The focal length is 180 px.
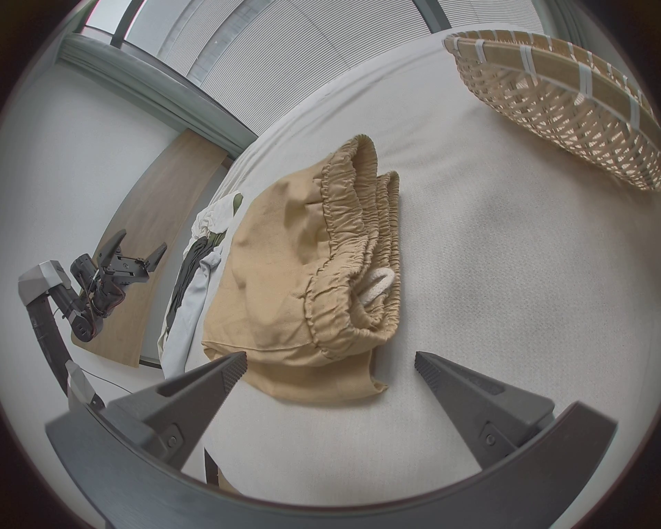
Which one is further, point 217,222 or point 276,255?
point 217,222

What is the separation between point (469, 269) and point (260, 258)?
0.188m

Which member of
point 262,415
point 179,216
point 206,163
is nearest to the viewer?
point 262,415

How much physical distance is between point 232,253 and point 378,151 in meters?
0.223

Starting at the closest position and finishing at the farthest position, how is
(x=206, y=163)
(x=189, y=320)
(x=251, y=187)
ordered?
1. (x=189, y=320)
2. (x=251, y=187)
3. (x=206, y=163)

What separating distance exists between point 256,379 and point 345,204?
168 mm

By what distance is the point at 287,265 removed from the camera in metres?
0.158

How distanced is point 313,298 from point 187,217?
1199 mm

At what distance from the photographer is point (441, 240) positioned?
0.358ft

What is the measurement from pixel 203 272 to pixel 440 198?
503 millimetres

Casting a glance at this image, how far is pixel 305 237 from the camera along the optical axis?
0.138m

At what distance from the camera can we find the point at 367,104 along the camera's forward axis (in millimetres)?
262

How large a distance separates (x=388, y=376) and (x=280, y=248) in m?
0.150

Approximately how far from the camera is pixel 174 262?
31.18 inches

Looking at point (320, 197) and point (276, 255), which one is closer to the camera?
point (320, 197)

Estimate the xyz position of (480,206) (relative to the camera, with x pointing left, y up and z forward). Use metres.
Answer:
(-0.103, 0.040, 0.096)

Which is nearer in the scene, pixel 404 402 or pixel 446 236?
pixel 404 402

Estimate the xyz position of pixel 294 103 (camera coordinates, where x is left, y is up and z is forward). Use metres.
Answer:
(0.221, 1.034, 0.890)

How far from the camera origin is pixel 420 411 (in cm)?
7.8

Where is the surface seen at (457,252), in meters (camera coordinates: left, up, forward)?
(-0.082, 0.008, 0.099)

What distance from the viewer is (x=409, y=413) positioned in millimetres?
81

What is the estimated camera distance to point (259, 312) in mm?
105

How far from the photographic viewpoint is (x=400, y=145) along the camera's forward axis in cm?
16.7
